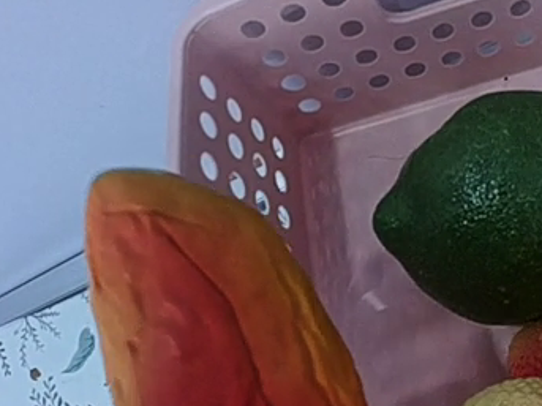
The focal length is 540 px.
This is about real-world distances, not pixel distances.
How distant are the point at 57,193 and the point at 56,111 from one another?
2.14 inches

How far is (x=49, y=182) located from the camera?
0.761 feet

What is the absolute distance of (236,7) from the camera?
164 millimetres

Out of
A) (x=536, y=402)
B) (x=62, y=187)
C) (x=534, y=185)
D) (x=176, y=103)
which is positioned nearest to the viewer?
(x=536, y=402)

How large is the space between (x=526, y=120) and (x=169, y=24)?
0.394 feet

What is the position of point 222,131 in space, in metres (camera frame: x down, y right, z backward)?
(-0.023, -0.016, -0.171)

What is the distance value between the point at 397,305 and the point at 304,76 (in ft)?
0.292

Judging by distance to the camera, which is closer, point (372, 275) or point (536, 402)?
point (536, 402)

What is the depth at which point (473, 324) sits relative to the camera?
0.170 metres

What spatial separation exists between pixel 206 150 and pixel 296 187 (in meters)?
0.057

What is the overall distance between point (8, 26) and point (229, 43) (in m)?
0.076

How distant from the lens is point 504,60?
18.7 centimetres

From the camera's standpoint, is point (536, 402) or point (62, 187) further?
point (62, 187)

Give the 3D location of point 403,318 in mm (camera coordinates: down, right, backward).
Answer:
(40, 47, -183)

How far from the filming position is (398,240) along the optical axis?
0.485ft

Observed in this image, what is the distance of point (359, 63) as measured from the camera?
18.9cm

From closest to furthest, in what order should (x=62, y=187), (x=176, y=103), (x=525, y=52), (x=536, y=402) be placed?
(x=536, y=402) < (x=176, y=103) < (x=525, y=52) < (x=62, y=187)

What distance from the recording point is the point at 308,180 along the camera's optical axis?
0.214 m

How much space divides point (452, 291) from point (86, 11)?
5.67 inches

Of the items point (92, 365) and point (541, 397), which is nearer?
point (541, 397)

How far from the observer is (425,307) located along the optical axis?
0.180 meters

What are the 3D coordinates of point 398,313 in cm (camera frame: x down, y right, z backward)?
(3.9, 4.5, -18.4)

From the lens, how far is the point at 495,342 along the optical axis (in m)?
0.165
